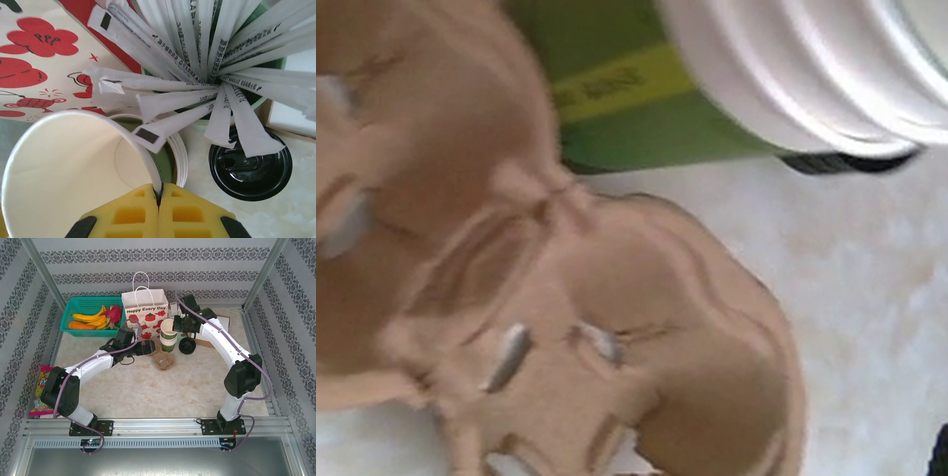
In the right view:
[request] The carrier at pixel <321, 171> is how far from the camera? A rough figure will do.
[reply] Approximately 0.21 m.
[request] Who is nearer to the camera, the point at <753, 296> or the point at <514, 200>?
[reply] The closer one is the point at <514, 200>.
[request] Range to the point at <329, 466>? A rough figure will do.
[reply] Depth: 0.21 m.
[request] Which one is closer to the lens, the point at <359, 66> or the point at <857, 196>, in this image?
[reply] That would be the point at <359, 66>.
[request] What's the camera's distance to the point at <346, 279>? A rough figure will do.
[reply] It's 0.20 m away.
[request] Q: distance between the point at <514, 200> and the carrier at pixel <321, 171>? A rough figure will do.
[reply] ~0.05 m
